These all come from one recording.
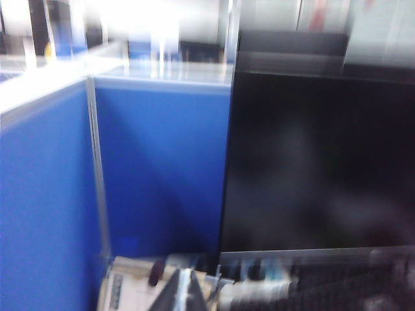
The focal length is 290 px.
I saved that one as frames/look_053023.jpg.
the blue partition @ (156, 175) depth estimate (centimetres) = 62.3
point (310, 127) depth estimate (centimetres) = 46.1
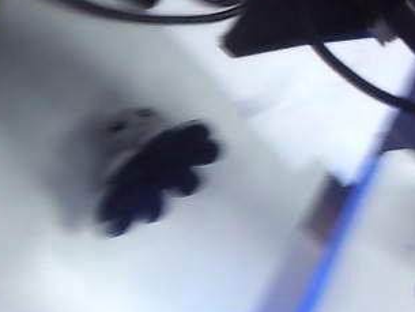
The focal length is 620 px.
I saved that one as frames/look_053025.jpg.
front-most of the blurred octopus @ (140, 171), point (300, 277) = blurred octopus @ (140, 171)
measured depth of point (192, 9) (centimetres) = 49.9
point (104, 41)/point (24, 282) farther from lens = point (104, 41)
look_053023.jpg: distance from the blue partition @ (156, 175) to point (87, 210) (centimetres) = 15.1
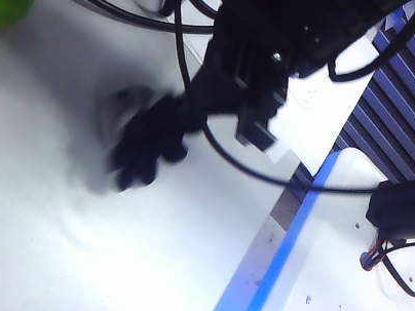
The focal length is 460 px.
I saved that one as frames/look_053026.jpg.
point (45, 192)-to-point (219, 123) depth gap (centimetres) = 10.4
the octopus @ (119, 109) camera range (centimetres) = 38.0
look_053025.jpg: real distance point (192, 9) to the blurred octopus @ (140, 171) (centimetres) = 17.9
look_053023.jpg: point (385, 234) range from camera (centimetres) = 56.4
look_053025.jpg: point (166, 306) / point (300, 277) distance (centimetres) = 11.5
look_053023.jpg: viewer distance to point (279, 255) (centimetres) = 54.8
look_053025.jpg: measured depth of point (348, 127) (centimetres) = 54.6
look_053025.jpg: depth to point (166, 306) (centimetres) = 40.8
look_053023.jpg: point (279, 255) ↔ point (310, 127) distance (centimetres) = 24.8
